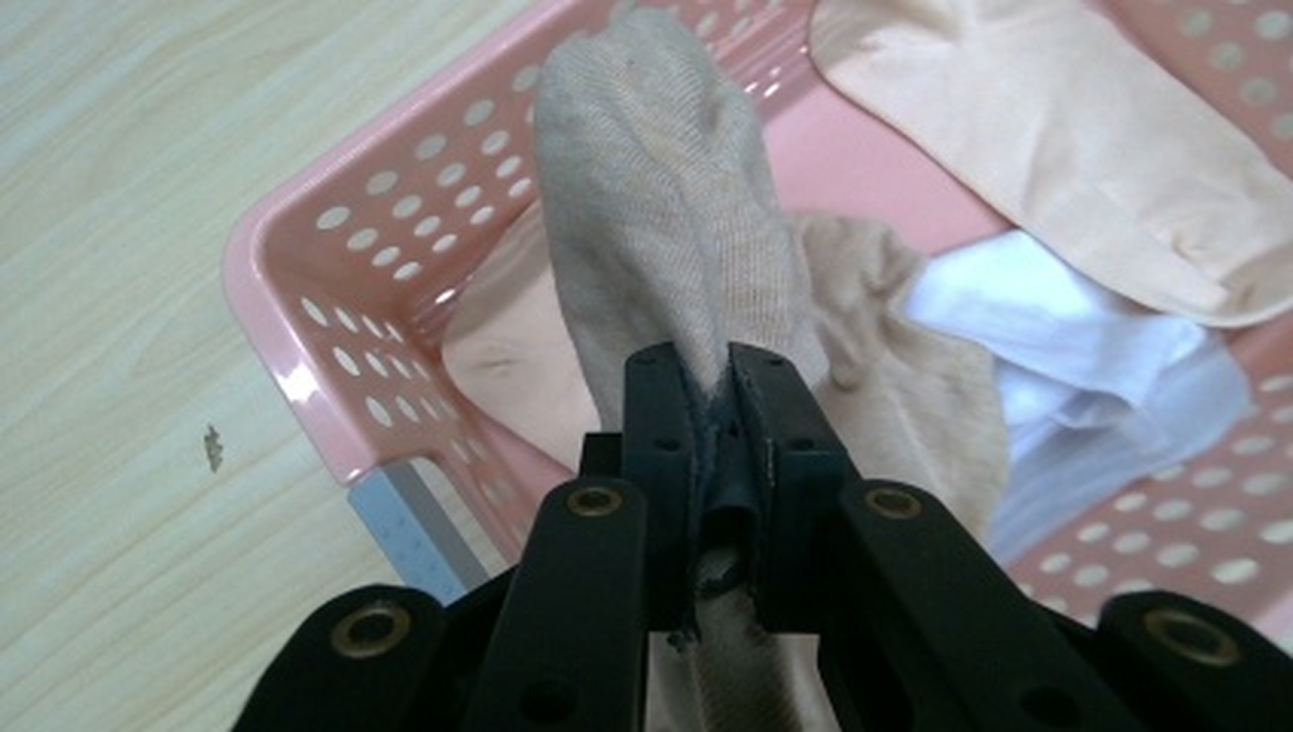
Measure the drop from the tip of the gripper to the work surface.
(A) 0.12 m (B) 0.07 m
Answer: A
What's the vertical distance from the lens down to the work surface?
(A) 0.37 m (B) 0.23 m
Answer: B
